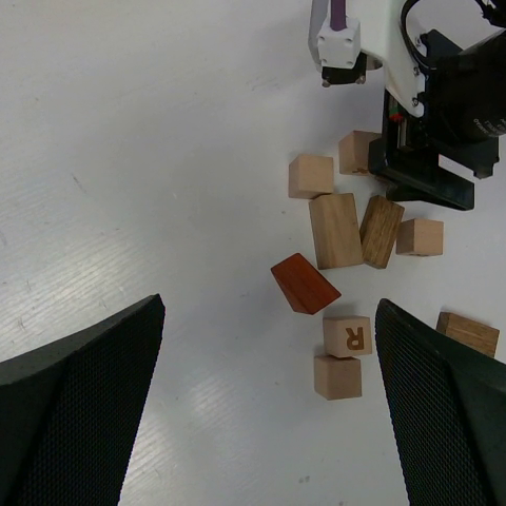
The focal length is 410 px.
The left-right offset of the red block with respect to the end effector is 2cm to the right.
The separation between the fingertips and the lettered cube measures 19cm.
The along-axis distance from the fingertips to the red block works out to 11cm.
